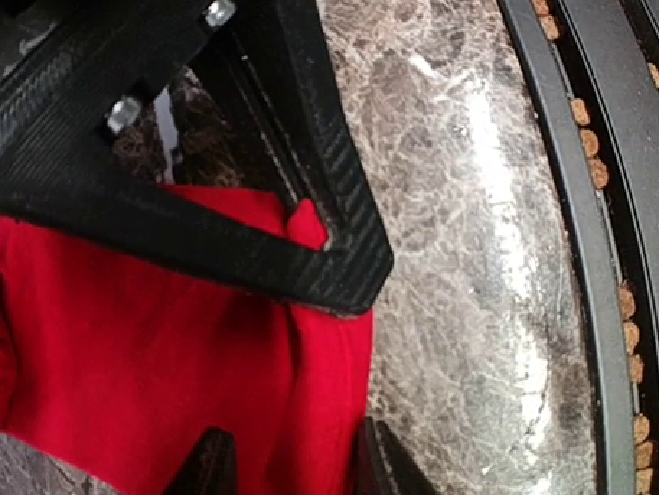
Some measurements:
Along the tool axis, the red sock sits beyond the tool tip by twenty-three millimetres.
Compared with the jaws, the red sock is off to the left.
